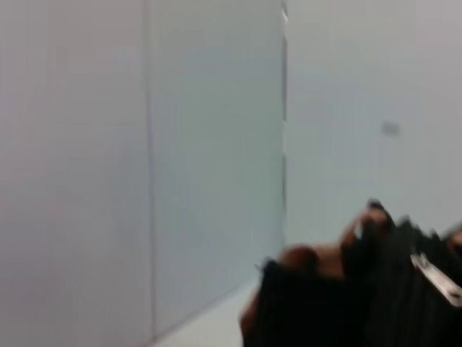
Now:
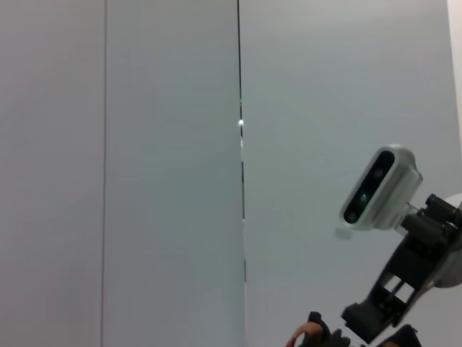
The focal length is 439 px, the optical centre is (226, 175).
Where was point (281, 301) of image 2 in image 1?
[313, 191]
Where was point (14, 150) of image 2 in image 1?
[45, 17]
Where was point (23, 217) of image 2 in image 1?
[61, 92]
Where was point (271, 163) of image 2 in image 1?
[311, 48]
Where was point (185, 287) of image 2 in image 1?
[221, 174]
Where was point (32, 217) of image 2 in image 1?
[70, 93]
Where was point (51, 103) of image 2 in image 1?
out of view
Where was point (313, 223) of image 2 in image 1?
[353, 113]
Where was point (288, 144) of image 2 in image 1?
[332, 26]
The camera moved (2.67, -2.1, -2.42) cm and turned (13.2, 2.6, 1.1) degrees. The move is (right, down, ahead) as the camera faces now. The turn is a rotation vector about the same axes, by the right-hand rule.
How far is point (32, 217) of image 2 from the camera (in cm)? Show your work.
In image 1: (70, 93)
Lens distortion: small
With the camera's turn undone = (70, 93) rotated by (-13.2, -2.6, -1.1) degrees = (49, 198)
Disparity in y = 198 - 217 = -19 px
Pixels from centre = 198 - 175 = 23 px
Depth = (focal length * move down - pixels from centre * move ahead) / disparity = (439 * (-2.1) - 23 * (-2.42)) / (-19) = (-921.9 - (-55.66)) / (-19) = -866.24 / (-19) = 45.6 cm
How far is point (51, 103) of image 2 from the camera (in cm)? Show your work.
In image 1: out of view, so can't triangulate
Depth by eye: about 49.8 cm
